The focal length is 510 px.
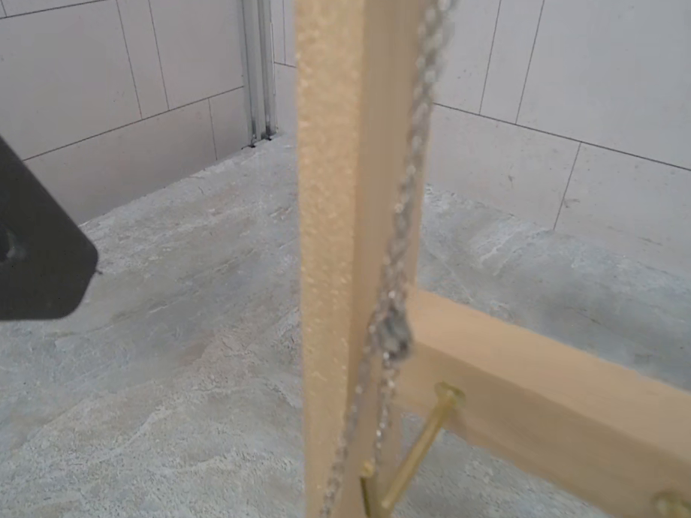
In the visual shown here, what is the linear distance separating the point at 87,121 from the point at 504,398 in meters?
0.572

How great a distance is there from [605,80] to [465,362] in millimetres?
413

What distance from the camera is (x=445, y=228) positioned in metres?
0.492

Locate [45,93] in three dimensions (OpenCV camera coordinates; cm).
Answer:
(-31.3, -16.0, 50.0)

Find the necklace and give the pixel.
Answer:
(414, 129)

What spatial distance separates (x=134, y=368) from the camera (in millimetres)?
344

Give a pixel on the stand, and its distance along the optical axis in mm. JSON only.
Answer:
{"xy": [335, 106], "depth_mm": 80}

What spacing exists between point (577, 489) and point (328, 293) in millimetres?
58

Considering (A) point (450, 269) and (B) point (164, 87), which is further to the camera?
(B) point (164, 87)

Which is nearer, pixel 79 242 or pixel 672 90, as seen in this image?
pixel 79 242

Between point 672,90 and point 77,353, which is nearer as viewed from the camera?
point 77,353

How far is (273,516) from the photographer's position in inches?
10.45

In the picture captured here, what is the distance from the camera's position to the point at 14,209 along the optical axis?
90 mm

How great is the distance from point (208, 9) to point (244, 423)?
493 millimetres

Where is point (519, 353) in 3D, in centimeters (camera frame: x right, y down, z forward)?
(3.4, 1.8, 10.3)

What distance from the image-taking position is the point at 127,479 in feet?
0.913

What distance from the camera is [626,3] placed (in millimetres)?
407

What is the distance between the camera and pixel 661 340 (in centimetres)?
37.6

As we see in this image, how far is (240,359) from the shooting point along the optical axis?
0.354m
